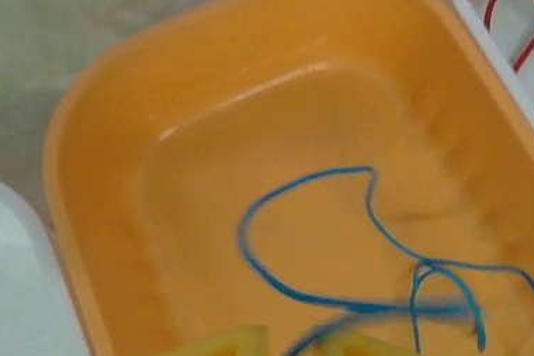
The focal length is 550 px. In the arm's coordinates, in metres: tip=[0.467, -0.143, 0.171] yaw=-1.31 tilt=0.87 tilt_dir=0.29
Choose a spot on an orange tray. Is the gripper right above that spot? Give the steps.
Orange tray: at (66, 175)
Going straight down, the gripper lands at: (302, 339)
Gap right in the picture ≈ -0.084 m
Gap up in the picture ≈ 0.053 m
Picture right, in the arm's axes = (cos(yaw), sin(yaw)) = (cos(-1.31), sin(-1.31)) = (0.258, -0.966)
Picture up, in the arm's axes = (-sin(yaw), cos(yaw)) = (0.966, 0.258)
Move = gap right × picture right + gap up × picture up = -0.084 × (0.258, -0.966) + 0.053 × (0.966, 0.258) = (0.030, 0.095) m
Target = tip + move = (0.467, -0.143) + (0.030, 0.095) = (0.497, -0.048) m
Distance to move = √(0.030² + 0.095²) = 0.100 m
Lined up (within 0.02 m)? 0.100 ≥ 0.02, so no
